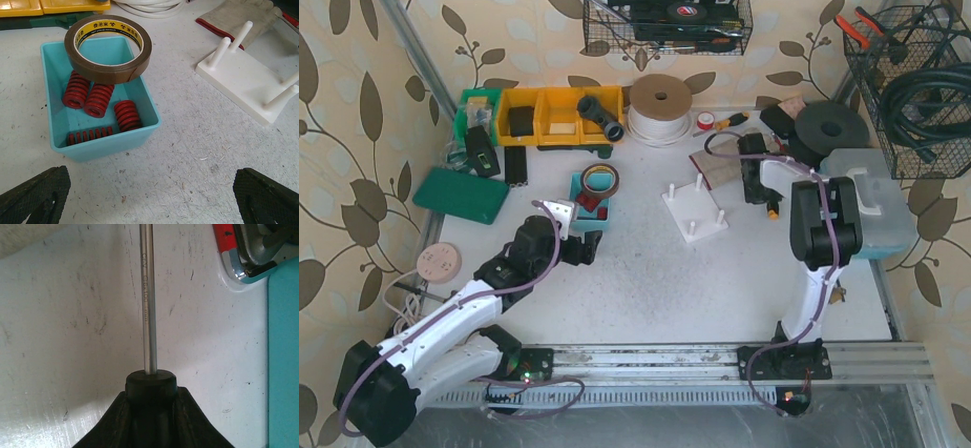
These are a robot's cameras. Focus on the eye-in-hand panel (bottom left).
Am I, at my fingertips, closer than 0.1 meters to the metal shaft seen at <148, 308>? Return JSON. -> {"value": true}
